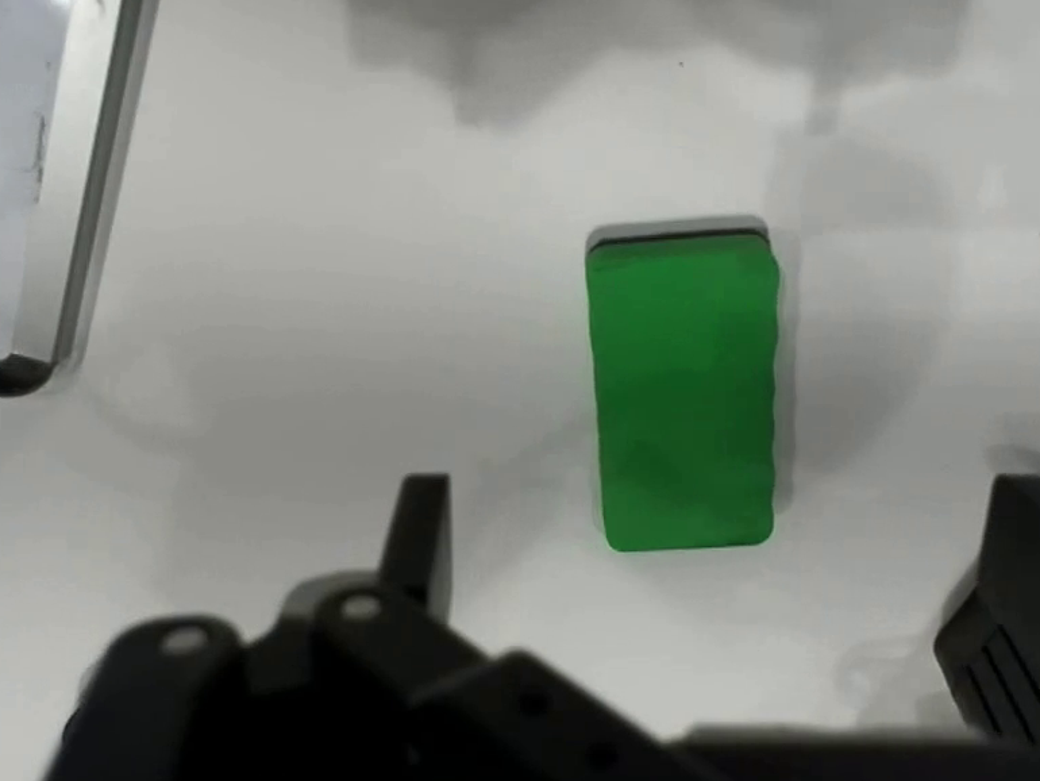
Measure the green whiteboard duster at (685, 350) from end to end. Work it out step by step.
Real size ≈ 10.4 cm
Endpoints: (680, 229), (695, 547)
Size in the image = √((695 − 680)² + (547 − 229)²) = 318 px
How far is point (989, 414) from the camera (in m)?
0.323
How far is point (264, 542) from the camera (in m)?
0.354
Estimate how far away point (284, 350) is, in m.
0.318
